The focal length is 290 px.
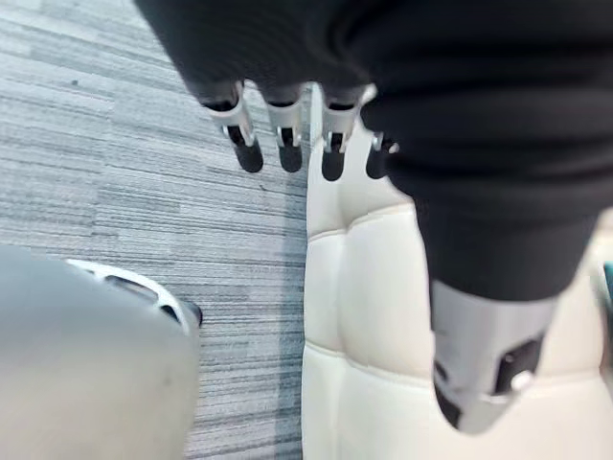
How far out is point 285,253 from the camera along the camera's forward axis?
0.616 meters

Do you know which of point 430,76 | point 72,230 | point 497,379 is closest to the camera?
point 430,76

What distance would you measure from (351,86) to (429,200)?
0.039 meters

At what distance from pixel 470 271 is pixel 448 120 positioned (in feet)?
0.097

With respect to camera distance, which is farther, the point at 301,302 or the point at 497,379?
the point at 301,302

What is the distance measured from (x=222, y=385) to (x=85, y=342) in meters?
0.441

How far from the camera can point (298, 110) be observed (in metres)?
0.147

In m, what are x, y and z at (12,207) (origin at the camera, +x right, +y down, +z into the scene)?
(-0.478, -0.050, 0.455)

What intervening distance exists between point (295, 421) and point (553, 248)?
0.641m

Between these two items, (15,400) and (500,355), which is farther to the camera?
(15,400)

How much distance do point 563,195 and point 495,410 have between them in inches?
2.40

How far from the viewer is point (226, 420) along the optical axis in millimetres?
529

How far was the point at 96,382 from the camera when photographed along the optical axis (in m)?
0.150

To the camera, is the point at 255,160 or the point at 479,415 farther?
the point at 255,160

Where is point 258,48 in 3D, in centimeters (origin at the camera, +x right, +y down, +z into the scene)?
(-1.3, -4.4, 6.7)

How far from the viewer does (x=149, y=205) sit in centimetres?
52.6

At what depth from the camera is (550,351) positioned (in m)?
0.270

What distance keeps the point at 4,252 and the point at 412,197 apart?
0.222m

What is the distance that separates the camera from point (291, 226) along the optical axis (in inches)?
24.78

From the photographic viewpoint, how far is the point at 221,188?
0.580 m

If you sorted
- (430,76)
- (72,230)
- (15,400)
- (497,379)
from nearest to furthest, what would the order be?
(430,76)
(497,379)
(15,400)
(72,230)

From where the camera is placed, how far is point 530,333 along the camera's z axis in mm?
62

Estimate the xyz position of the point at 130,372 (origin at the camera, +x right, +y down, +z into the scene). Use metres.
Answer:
(-0.109, 0.079, 0.172)
